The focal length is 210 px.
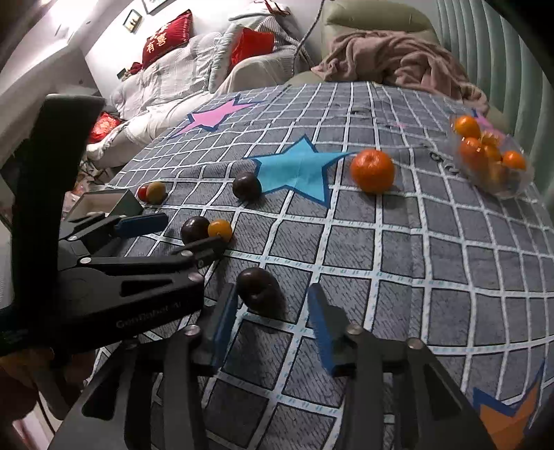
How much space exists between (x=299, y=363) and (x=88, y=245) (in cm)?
16.0

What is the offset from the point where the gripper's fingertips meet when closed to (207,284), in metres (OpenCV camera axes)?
(-0.049, -0.001, 0.023)

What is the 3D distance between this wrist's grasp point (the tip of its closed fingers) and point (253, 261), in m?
0.035

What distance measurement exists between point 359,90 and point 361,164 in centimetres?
34.3

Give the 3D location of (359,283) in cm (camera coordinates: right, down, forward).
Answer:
(5.6, 3.0, 12.5)

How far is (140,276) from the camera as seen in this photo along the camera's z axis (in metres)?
0.082

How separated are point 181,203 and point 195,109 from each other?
0.432 metres

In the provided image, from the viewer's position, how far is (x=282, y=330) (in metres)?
0.119

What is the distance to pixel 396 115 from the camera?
25.3cm

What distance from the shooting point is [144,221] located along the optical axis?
0.169m

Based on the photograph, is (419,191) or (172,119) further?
(172,119)

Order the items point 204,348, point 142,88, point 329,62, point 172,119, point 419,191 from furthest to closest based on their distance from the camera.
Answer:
point 142,88, point 172,119, point 329,62, point 419,191, point 204,348

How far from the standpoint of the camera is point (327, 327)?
8.1cm

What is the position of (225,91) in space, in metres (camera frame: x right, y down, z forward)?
(-0.212, -0.676, 0.807)

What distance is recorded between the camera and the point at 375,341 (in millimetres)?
69

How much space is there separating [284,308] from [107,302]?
9.9cm

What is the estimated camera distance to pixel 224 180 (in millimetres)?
227

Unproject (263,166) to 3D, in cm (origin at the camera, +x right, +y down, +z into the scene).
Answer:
(-0.9, -7.2, 21.3)

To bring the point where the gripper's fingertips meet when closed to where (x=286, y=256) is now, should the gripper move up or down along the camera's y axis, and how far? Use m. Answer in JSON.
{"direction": "up", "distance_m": 0.022}

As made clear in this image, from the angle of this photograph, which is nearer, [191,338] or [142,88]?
[191,338]

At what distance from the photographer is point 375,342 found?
6.8 centimetres

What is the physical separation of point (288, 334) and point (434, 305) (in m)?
0.095

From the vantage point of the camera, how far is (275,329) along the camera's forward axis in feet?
0.396

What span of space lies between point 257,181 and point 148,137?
4.900 ft

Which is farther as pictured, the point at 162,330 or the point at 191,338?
the point at 162,330

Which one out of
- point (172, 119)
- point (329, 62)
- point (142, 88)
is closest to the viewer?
point (329, 62)

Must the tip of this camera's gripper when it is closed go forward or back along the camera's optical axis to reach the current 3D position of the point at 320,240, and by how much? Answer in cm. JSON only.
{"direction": "forward", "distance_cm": 2.3}
